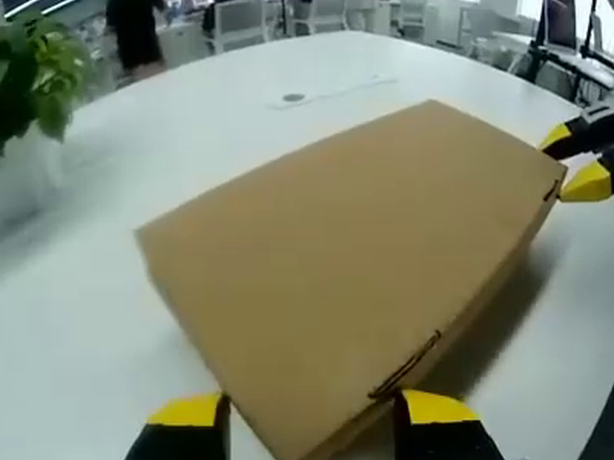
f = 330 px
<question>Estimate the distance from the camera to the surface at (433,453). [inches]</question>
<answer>It's roughly 2.5 inches from the lens.</answer>
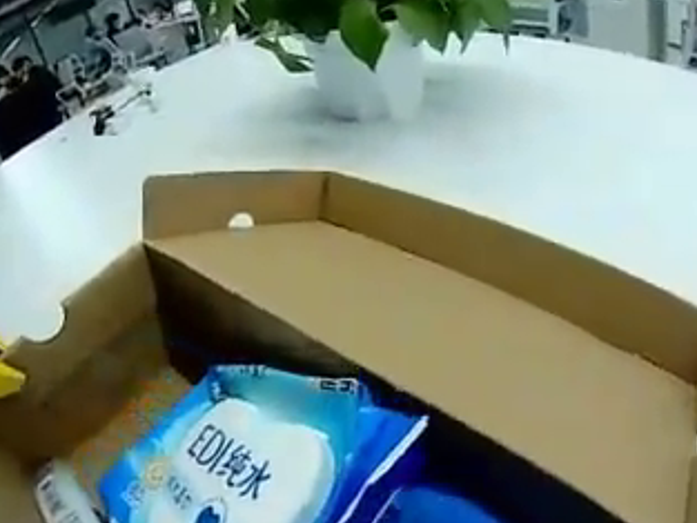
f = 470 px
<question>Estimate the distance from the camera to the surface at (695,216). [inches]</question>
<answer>It's roughly 12.9 inches from the lens.</answer>
